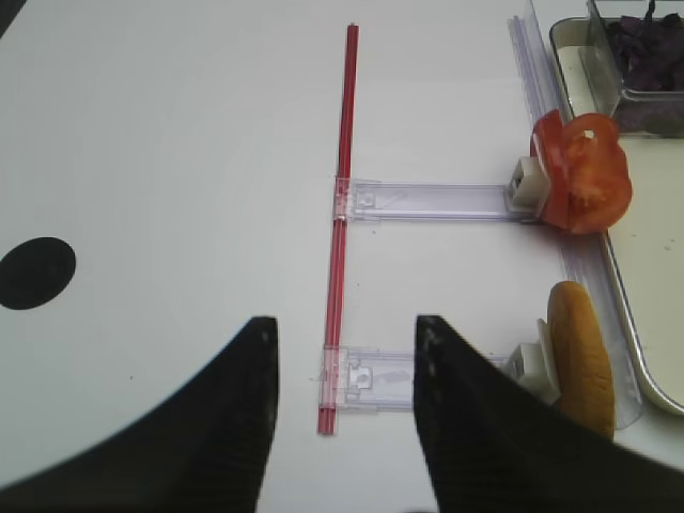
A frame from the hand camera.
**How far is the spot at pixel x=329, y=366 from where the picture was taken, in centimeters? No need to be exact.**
Roughly 34 cm from the viewpoint.

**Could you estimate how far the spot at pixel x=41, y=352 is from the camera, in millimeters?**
Roughly 352 mm from the viewpoint.

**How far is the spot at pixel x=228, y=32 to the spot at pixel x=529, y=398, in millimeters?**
530 mm or so.

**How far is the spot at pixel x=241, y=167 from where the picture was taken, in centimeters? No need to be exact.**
I'd say 44 cm.

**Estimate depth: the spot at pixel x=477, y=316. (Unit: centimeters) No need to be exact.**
Around 35 cm.

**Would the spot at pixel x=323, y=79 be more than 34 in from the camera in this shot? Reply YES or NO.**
NO.

